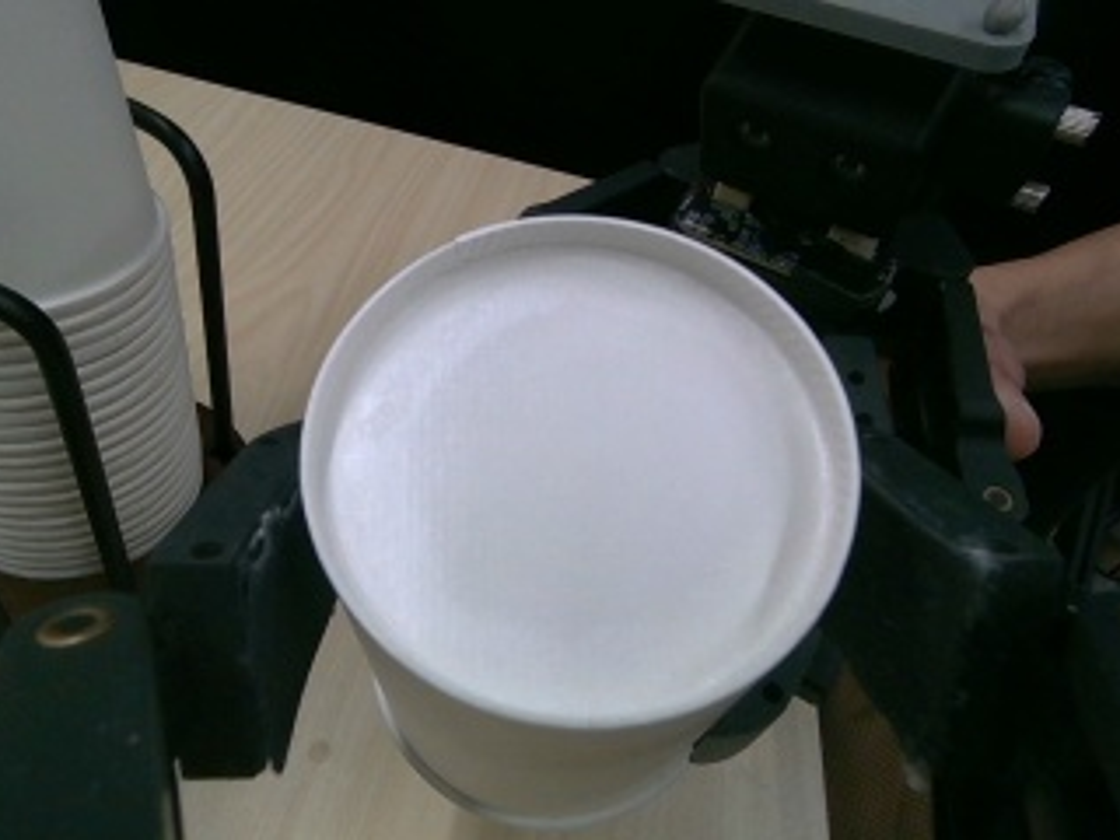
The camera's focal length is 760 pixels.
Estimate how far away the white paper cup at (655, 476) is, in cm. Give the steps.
Actual size ≈ 5.3 cm
Edges: (348, 604), (842, 399)
Size in pixels = √((842 - 348)² + (604 - 399)²) = 535 px
Distance from the camera = focal length · actual size / size in pixels = 760 · 5.3 / 535 = 7.5 cm
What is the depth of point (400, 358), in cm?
8.1
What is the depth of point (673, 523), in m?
0.075
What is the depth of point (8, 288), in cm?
14.7
